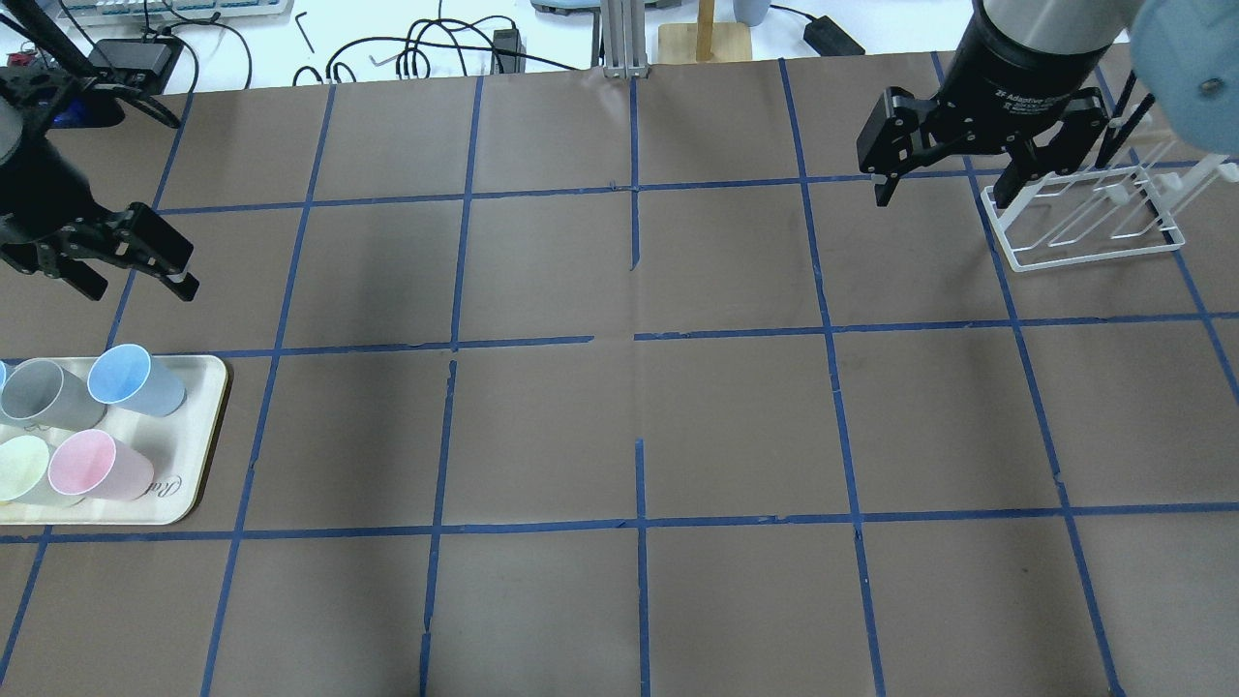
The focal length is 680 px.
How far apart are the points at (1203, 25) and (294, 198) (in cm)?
103.9
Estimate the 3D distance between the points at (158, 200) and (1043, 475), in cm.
127.6
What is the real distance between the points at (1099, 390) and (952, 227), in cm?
27.2
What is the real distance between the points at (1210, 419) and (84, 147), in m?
1.637
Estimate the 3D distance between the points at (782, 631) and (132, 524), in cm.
77.1
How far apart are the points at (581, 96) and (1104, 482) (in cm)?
87.3
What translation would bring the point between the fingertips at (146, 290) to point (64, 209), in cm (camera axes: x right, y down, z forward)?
2.2, -4.9, -11.6
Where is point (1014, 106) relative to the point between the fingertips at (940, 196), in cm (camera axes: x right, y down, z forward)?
-2.0, -2.2, -13.7
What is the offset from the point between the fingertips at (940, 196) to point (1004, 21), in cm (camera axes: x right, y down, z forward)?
-4.5, -5.6, -17.0
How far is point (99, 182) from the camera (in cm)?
104.3
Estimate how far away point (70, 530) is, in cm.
81.3
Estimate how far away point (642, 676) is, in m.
0.717
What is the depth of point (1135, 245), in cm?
89.8
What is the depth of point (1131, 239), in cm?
90.1
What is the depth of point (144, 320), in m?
0.940
